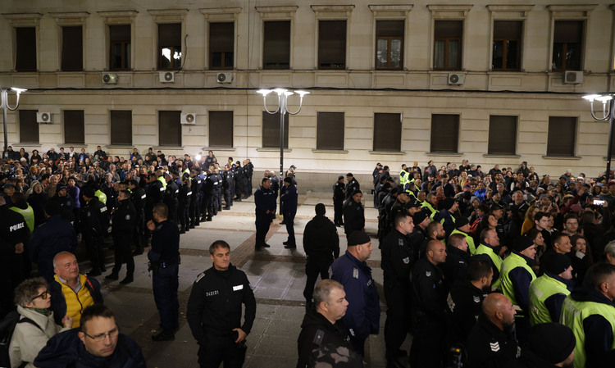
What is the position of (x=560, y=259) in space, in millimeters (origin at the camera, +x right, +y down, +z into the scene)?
(2611, 779, 4270)

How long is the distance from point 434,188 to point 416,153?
30.2 ft

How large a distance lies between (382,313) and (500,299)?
377 centimetres

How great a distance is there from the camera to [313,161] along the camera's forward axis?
2222cm

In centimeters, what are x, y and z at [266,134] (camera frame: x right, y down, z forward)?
(-226, -268, 2256)

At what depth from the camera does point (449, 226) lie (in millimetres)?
7660

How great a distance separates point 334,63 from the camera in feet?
71.8

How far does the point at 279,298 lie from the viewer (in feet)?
25.2

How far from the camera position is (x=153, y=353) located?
5.75 meters

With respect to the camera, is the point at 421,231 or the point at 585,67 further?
the point at 585,67

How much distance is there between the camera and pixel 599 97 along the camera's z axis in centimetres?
1595

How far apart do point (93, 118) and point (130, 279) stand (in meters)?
18.6

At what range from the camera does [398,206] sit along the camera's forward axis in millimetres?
9438

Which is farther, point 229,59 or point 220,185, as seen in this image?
point 229,59

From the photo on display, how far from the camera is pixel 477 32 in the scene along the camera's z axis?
2073 cm

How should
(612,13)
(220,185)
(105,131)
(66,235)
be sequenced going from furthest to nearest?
(105,131)
(612,13)
(220,185)
(66,235)

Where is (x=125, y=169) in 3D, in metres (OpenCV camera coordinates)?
(-7.41, -0.60, 16.80)

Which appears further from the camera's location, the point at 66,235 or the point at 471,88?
the point at 471,88

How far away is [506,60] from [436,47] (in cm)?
358

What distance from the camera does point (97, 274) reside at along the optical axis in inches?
344

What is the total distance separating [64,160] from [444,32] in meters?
20.0

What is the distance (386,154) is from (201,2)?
42.3 feet

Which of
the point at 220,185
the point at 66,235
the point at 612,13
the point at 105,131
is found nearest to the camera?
the point at 66,235
